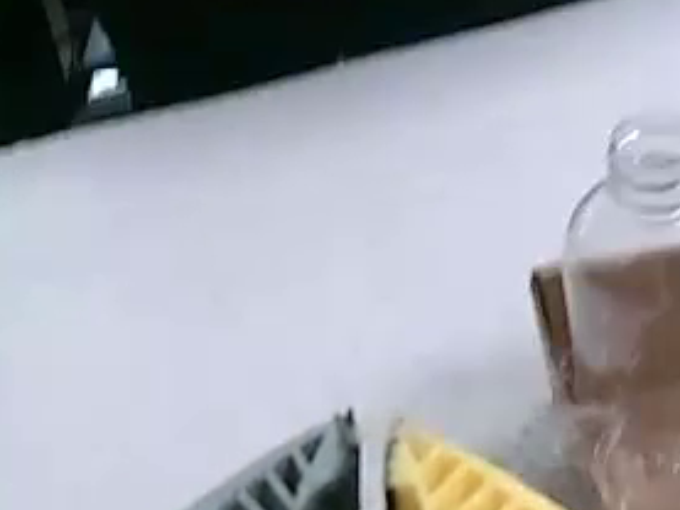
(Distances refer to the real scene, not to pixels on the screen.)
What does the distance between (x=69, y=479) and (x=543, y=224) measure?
0.558 ft

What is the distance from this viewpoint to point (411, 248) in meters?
0.380

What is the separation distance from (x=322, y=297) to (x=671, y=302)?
16.0 centimetres

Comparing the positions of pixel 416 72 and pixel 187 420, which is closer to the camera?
pixel 187 420

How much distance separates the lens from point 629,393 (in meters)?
0.252

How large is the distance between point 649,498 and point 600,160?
148 mm

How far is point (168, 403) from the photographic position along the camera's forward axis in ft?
1.154

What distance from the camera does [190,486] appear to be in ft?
1.064

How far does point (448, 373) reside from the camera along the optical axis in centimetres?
33.3

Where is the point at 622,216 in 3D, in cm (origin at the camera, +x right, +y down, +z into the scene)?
(5.9, -0.8, 22.6)

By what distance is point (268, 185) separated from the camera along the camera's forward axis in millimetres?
427

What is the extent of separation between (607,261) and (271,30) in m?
0.482

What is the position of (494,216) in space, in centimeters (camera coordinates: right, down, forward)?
(5.4, -1.3, 38.3)

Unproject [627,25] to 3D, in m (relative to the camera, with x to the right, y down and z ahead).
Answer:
(0.120, -0.096, 0.454)

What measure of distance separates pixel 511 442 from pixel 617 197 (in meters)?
0.106

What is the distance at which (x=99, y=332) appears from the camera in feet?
1.261

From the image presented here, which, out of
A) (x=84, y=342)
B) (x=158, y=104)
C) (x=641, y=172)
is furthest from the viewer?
(x=158, y=104)

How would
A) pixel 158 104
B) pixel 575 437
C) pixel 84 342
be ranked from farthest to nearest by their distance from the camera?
pixel 158 104, pixel 84 342, pixel 575 437

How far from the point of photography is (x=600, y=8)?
0.467 m

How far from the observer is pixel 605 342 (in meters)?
0.241

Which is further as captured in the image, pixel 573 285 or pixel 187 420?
pixel 187 420

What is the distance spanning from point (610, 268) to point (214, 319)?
0.178 meters

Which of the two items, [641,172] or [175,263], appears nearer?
[641,172]
